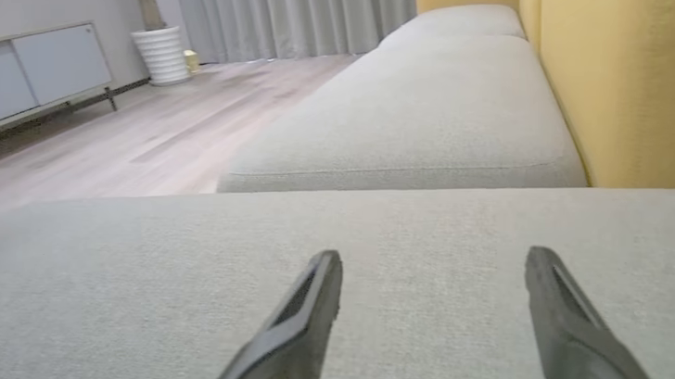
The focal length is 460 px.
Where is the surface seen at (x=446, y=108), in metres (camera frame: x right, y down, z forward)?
(0.180, -0.134, 0.749)

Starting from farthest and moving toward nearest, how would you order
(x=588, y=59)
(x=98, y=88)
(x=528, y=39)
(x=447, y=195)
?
(x=98, y=88), (x=528, y=39), (x=588, y=59), (x=447, y=195)

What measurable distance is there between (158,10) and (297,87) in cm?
135.5

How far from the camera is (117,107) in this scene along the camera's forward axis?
3.139 meters

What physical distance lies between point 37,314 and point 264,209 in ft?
0.641

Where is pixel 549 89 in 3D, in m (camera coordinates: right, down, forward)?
(0.449, -0.217, 0.927)

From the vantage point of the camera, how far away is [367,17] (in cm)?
381.8

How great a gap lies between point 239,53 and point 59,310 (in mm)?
4187

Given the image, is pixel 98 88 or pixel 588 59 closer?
pixel 588 59

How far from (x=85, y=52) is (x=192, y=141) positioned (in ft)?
3.628

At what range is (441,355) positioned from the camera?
9.59 inches

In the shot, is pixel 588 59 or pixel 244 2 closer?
pixel 588 59

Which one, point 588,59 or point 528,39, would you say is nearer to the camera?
point 588,59

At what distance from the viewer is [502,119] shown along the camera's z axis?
686mm

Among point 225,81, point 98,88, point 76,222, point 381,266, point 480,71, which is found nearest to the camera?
point 381,266

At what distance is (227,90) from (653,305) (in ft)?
10.253

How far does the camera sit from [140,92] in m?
3.553

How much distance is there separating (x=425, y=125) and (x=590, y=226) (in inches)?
15.45

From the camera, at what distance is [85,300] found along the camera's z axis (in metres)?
0.374

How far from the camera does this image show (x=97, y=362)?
0.304 metres

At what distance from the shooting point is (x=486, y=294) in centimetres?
28.2

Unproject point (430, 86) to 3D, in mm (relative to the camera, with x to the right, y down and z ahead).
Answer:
(178, -196, 871)

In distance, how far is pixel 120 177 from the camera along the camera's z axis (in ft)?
6.123
